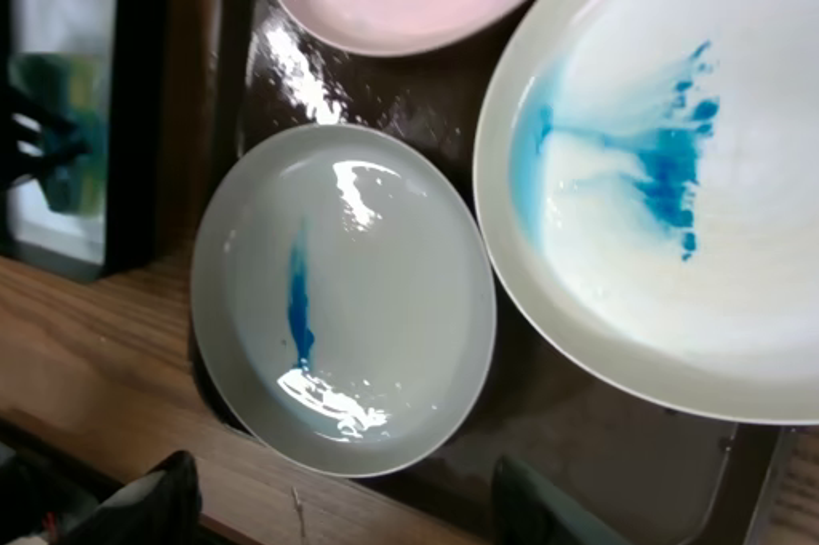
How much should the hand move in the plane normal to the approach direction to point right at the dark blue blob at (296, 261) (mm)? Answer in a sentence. In the end effector's frame, pointing the fingers straight at the dark blue blob at (296, 261) calls for a shift of 28 mm to the left and 40 mm down.
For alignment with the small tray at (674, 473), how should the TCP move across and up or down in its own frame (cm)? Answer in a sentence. Aligning the claw with the small tray at (674, 473) in the gripper's own frame takes 13.7 cm to the right and 8.9 cm down.
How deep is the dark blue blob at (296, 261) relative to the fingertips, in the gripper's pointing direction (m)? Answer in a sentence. The fingertips would draw level with the dark blue blob at (296, 261) after a forward move of 0.206 m.
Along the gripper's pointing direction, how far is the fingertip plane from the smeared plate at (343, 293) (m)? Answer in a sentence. Only counting the approach direction, the smeared plate at (343, 293) is forward of the fingertip plane by 0.186 m.
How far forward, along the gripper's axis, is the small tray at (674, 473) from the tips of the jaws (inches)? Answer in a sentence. The forward distance from the fingertips along the gripper's pointing direction to the small tray at (674, 473) is 3.6 in.
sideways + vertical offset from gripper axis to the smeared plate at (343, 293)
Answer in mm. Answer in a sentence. The in-plane displacement from the gripper axis to the smeared plate at (343, 293) amounts to 2 mm to the left and 51 mm down.
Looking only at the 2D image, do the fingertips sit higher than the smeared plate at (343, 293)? No.
